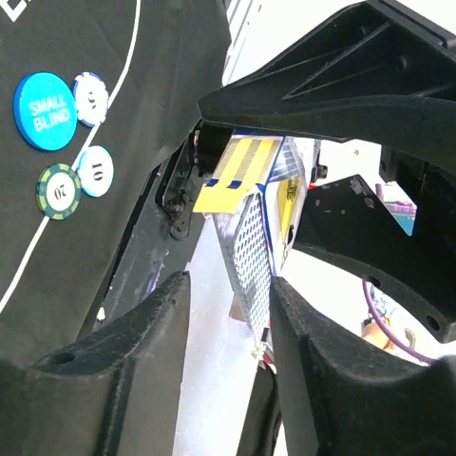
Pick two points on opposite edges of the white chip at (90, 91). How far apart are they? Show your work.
True size ≈ 3.9 cm
Edge pixels: (87, 73), (96, 125)
Size in pixels = √((96 - 87)² + (125 - 73)²) = 53 px
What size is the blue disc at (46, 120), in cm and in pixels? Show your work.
True size ≈ 5.0 cm
Edge pixels: (39, 72), (51, 150)
Size in pixels = √((51 - 39)² + (150 - 72)²) = 79 px
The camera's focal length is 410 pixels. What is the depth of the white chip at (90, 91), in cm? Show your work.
Distance from the camera = focal length × true size / size in pixels = 410 × 3.9 / 53 = 30.2 cm
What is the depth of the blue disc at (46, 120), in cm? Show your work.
Distance from the camera = focal length × true size / size in pixels = 410 × 5.0 / 79 = 25.9 cm
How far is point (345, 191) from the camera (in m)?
0.223
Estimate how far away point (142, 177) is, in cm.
38.9
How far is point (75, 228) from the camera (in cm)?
31.7
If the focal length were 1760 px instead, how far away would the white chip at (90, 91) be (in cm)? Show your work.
Distance from the camera = focal length × true size / size in pixels = 1760 × 3.9 / 53 = 129.5 cm
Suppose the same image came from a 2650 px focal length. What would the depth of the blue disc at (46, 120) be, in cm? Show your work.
Distance from the camera = focal length × true size / size in pixels = 2650 × 5.0 / 79 = 167.7 cm
